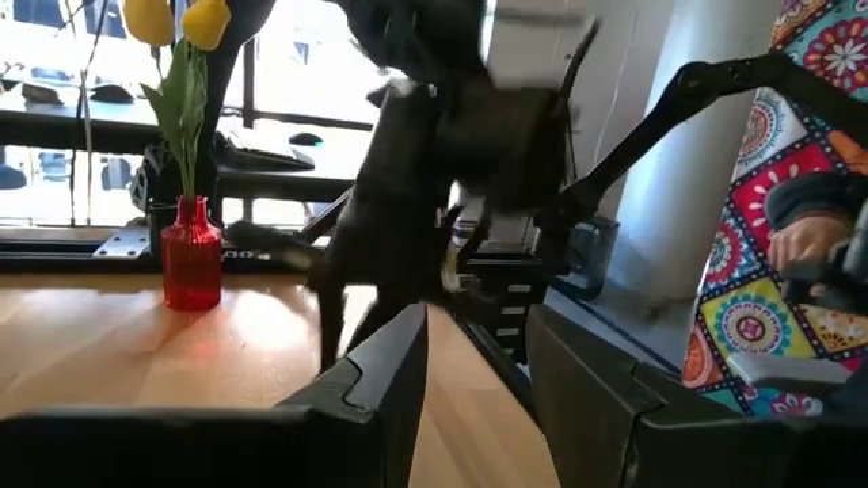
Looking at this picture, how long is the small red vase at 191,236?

about 12.5 cm

